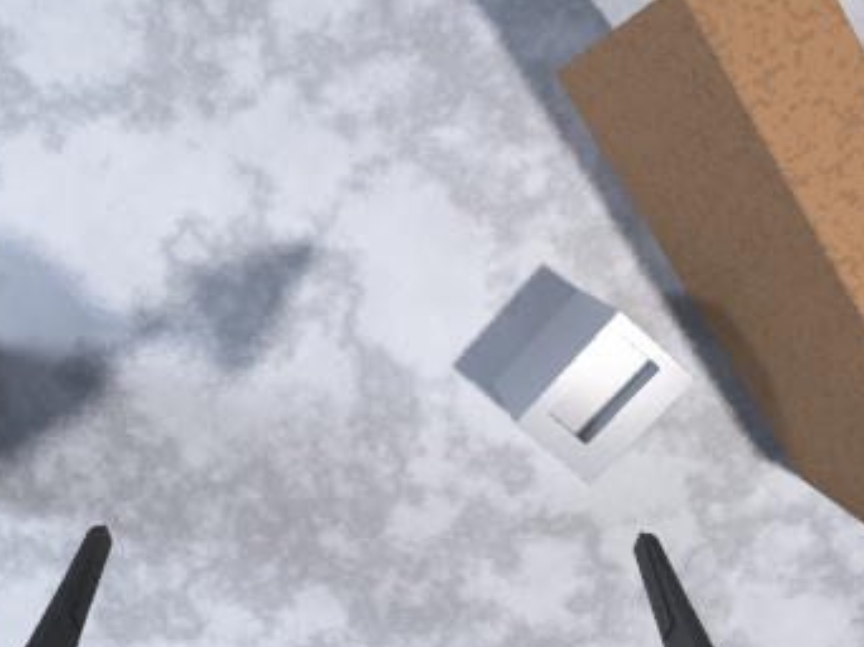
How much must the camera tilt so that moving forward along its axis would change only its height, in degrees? about 11°
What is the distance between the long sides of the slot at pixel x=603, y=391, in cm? about 2 centimetres
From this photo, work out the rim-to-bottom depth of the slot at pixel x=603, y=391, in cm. about 1 centimetre
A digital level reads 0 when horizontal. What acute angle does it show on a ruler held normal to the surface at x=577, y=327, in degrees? about 0°
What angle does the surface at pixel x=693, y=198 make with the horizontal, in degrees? about 90°
